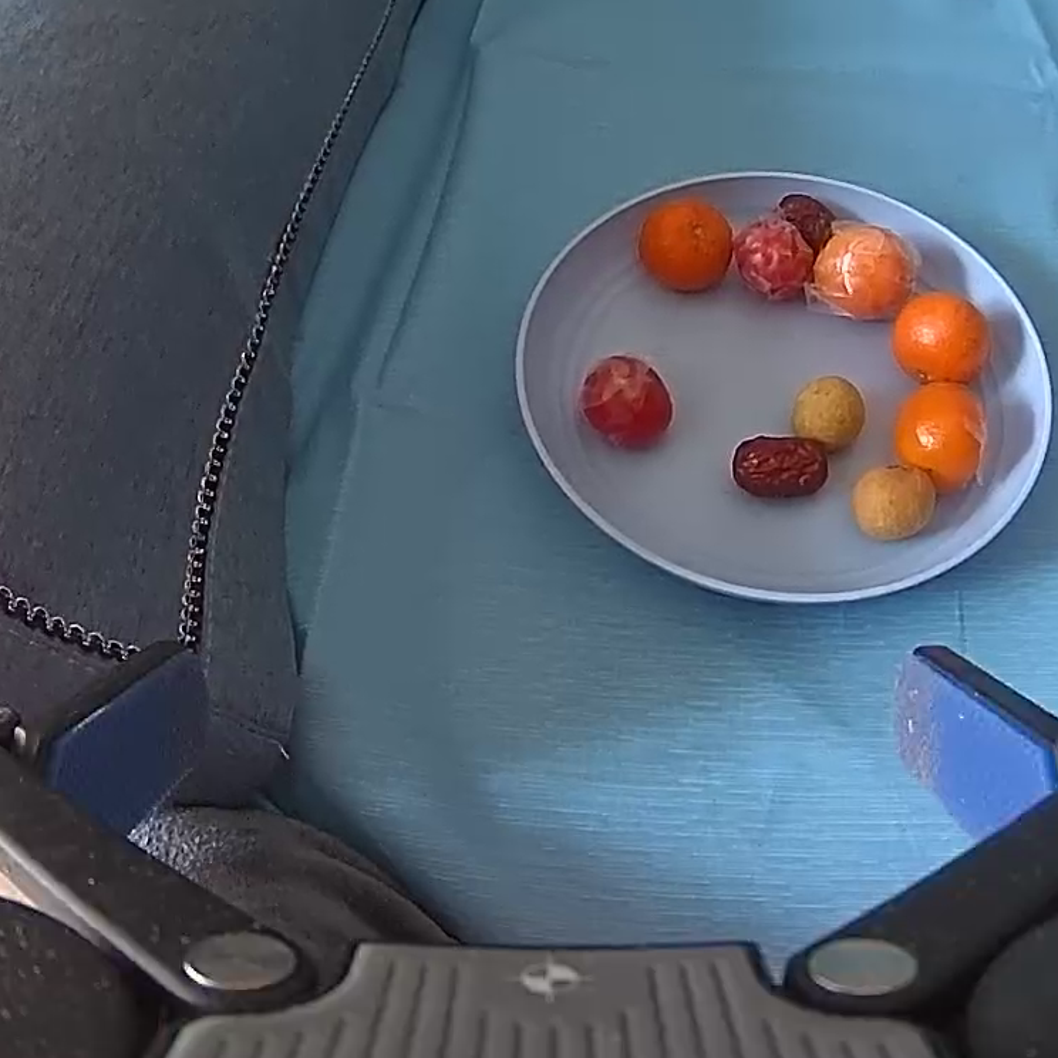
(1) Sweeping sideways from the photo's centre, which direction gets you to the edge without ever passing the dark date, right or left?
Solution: Left.
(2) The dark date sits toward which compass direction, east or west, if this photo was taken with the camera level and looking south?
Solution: West.
